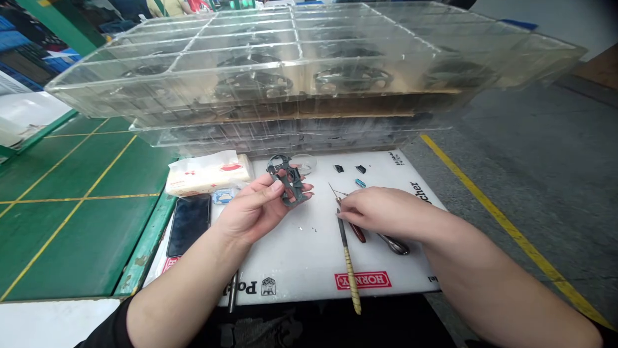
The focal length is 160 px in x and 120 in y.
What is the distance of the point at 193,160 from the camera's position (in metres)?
0.304

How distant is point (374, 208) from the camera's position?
0.229 metres

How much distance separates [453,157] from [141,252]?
2065mm

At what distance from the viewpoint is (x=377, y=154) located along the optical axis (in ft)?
1.491

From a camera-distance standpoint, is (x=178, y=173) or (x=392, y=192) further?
(x=178, y=173)

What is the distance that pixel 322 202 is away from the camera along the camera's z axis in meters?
0.351

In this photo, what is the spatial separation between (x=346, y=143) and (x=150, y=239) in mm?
529

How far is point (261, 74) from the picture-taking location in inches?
7.65

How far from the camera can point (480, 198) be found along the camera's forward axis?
4.353 feet

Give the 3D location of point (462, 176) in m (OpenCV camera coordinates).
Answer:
(1.236, 0.030, 1.420)

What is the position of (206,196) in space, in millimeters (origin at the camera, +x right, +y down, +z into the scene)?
(-240, 71, 341)

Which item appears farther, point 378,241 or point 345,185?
point 345,185

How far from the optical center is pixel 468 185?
138.0 cm

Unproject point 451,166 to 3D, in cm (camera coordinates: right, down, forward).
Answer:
(119.6, -7.6, 146.8)

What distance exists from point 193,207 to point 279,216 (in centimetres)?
22.0

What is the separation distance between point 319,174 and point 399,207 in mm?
216

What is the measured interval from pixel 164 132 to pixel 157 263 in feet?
1.109

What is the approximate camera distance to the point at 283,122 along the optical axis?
280 mm

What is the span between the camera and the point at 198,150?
326 mm

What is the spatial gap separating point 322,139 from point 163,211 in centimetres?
42.9
